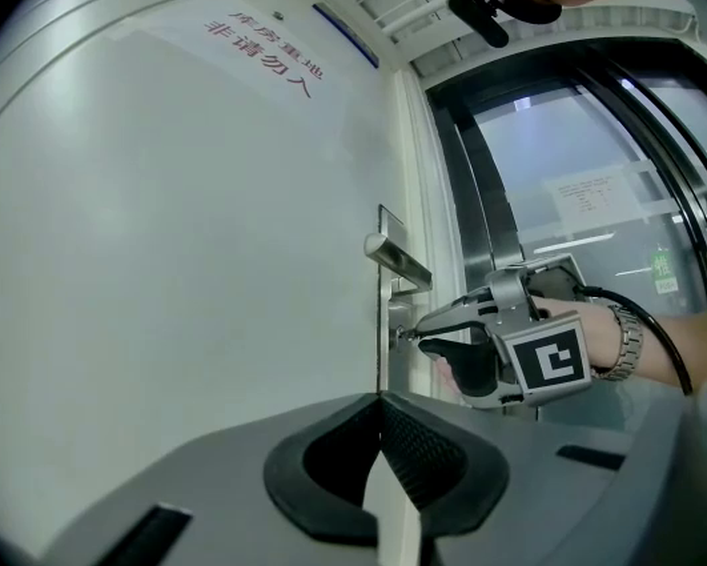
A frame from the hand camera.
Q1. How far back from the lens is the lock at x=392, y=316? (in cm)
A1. I'd estimate 25.4cm.

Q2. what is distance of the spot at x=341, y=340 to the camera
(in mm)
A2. About 199mm.

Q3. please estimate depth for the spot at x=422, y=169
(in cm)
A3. 39.9cm or so.

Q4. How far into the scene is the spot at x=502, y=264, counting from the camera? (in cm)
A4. Roughly 55.6cm.

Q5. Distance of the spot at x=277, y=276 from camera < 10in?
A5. yes

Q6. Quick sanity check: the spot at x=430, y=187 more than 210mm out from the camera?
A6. yes

